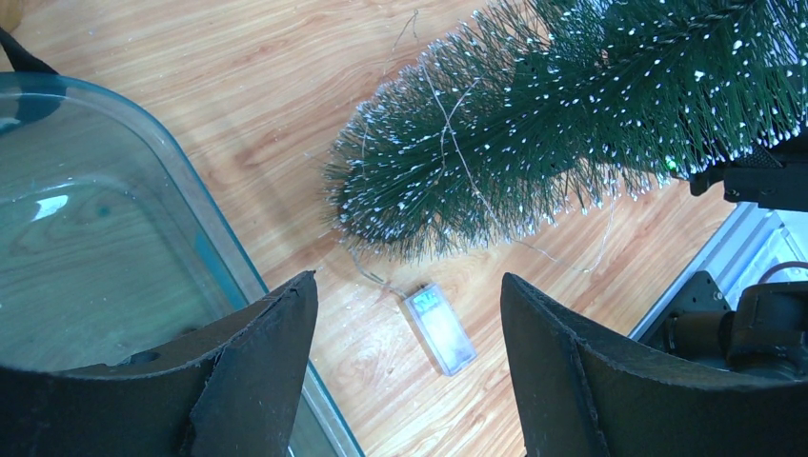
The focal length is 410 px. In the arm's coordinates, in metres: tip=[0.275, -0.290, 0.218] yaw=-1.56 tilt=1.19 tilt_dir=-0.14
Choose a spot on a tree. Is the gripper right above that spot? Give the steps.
Tree: pixel (581, 97)
Spot straight below the gripper: (317, 315)
Error right in the image ≈ 0.060 m
Error up in the image ≈ 0.071 m
Image right, in the arm's axes = (cos(yaw), sin(yaw)) = (cos(-1.56), sin(-1.56)) = (0.011, -1.000)
Image up, in the arm's axes = (-sin(yaw), cos(yaw)) = (1.000, 0.011)
Move = error right * image right + error up * image up = 0.060 * (0.011, -1.000) + 0.071 * (1.000, 0.011) = (0.072, -0.059) m
Target = tip + move = (0.275, -0.290) + (0.072, -0.059) = (0.347, -0.349) m
Distance to move = sqrt(0.072^2 + (-0.059)^2) = 0.093 m
Lined up (within 0.02 m)? 0.093 >= 0.02, so no
